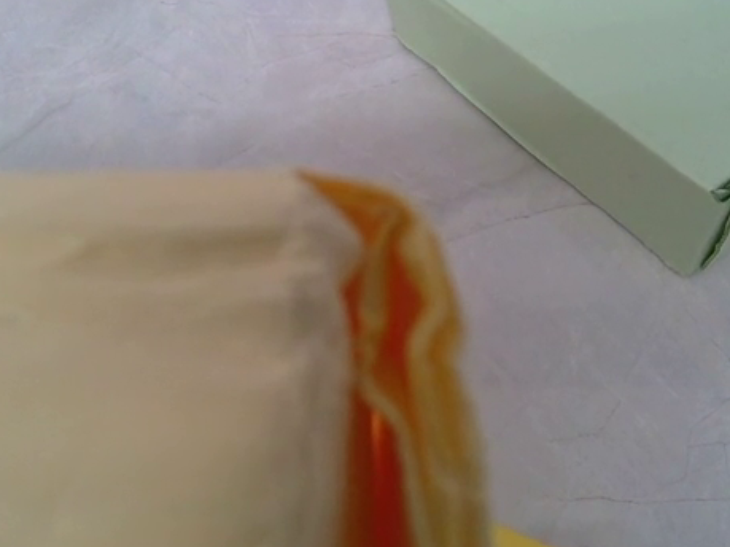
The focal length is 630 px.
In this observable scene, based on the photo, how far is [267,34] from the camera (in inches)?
10.73

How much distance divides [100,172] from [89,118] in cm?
3.6

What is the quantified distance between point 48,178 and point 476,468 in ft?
0.68

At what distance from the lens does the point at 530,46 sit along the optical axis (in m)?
0.18

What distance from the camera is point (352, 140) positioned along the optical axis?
235mm

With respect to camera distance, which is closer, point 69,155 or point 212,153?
point 212,153

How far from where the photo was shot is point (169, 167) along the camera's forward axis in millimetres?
252

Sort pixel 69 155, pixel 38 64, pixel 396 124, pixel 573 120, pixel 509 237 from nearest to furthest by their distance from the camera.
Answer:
1. pixel 573 120
2. pixel 509 237
3. pixel 396 124
4. pixel 69 155
5. pixel 38 64

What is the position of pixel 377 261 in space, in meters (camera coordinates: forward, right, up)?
(0.206, 0.004, 0.004)

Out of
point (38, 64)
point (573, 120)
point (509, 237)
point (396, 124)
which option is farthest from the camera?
point (38, 64)

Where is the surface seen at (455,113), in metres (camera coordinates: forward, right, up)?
(0.229, 0.033, 0.058)

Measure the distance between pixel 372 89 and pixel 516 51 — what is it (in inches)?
2.92

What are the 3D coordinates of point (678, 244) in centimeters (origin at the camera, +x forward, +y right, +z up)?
(17.3, 8.7, 0.8)

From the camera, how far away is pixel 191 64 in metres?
0.28

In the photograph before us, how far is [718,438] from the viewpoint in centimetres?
16.2

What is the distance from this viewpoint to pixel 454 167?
8.62 inches

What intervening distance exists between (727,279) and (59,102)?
0.28 meters

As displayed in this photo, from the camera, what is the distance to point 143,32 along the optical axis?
0.967 feet

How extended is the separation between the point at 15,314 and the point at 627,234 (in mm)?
190

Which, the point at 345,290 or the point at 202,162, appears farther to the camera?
the point at 202,162

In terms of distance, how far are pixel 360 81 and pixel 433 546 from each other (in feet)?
0.68

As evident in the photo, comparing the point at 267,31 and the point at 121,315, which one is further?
the point at 267,31

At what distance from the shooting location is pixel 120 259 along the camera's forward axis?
19.9 cm
